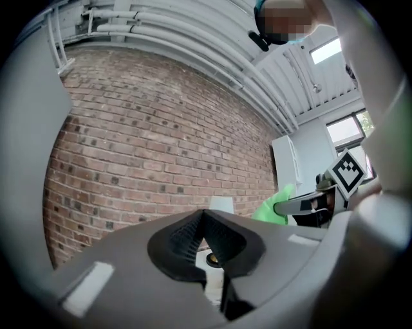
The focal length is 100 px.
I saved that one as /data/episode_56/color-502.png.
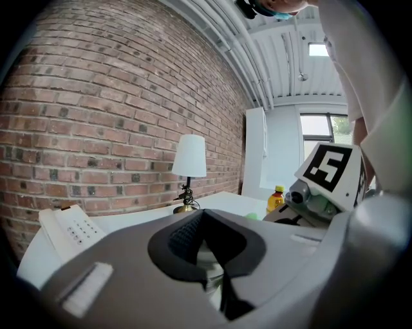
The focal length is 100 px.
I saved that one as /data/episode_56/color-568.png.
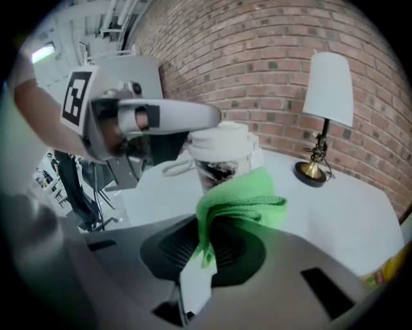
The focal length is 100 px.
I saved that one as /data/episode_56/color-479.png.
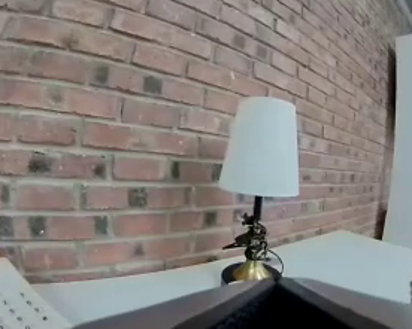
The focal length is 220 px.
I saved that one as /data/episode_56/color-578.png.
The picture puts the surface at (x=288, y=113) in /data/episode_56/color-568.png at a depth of 194.8 cm.
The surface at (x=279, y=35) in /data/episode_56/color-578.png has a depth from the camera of 63.8 cm.
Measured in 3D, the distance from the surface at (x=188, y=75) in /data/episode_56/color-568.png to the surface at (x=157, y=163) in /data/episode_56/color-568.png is 67.4 cm.
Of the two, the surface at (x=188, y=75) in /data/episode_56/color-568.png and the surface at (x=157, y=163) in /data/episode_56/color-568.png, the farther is the surface at (x=188, y=75) in /data/episode_56/color-568.png.
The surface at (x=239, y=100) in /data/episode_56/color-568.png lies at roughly 138.4 cm from the camera.
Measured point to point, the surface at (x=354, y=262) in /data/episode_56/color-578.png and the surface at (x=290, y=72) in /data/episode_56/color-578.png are 64.1 cm apart.
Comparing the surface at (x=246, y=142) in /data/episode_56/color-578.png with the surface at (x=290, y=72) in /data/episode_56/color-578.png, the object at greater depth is the surface at (x=290, y=72) in /data/episode_56/color-578.png.
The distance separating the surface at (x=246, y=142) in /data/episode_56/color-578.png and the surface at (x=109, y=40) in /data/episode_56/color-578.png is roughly 34.6 cm.
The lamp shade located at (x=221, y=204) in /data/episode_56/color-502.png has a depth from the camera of 45.8 cm.
